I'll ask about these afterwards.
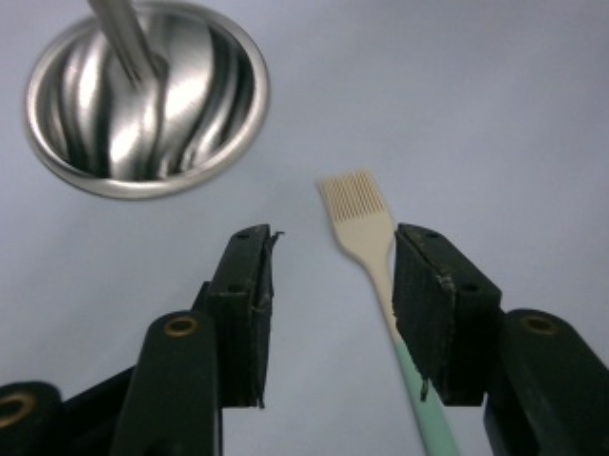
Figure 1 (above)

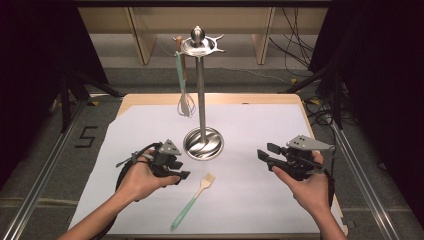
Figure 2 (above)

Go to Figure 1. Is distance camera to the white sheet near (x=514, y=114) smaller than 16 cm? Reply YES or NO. NO
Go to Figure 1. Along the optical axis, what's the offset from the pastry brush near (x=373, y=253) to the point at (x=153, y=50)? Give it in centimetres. 3.2 cm
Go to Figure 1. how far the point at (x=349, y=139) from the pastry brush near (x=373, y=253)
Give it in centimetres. 7.0 cm
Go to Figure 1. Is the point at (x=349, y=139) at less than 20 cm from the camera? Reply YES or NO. NO
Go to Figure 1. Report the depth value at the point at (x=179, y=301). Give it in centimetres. 19.8 cm
